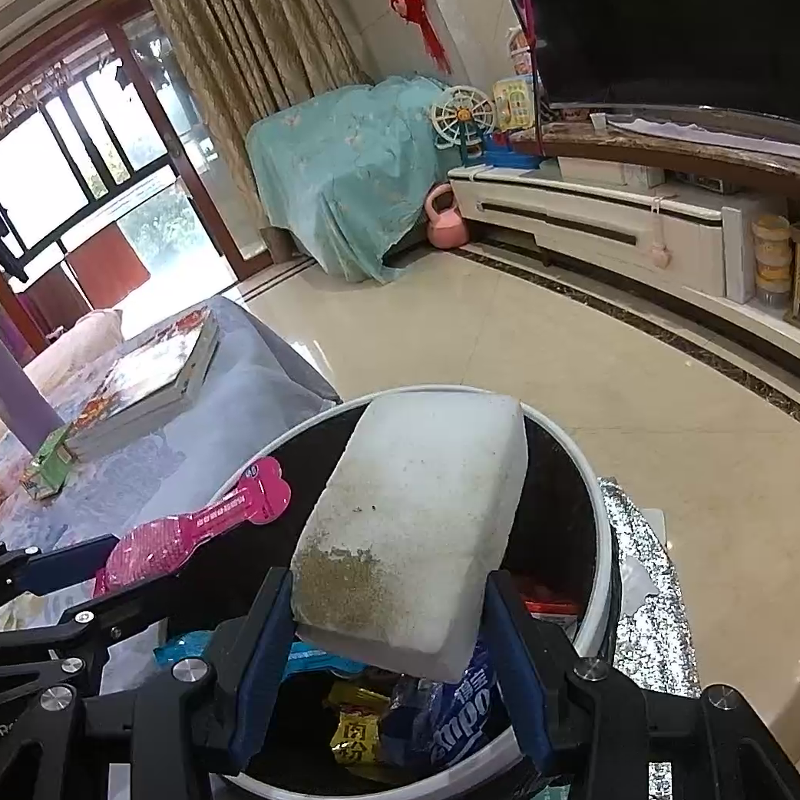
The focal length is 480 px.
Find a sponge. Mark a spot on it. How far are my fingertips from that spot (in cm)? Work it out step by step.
Where the fingertips would meet: pixel (389, 591), depth ≈ 12.9 cm
Sponge: pixel (412, 529), depth ≈ 11.2 cm
Ahead = object depth − fingertip depth = 11.2 − 12.9 = -1.7 cm
Right of the fingertips ≈ 0.5 cm
Down from the fingertips ≈ -2.0 cm
Straight-line distance = √(ahead² + right² + down²) = √((-1.7)² + 0.5² + (-2.0)²) = 2.7 cm
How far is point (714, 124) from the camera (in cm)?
66.7
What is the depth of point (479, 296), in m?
1.39
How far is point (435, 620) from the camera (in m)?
0.10
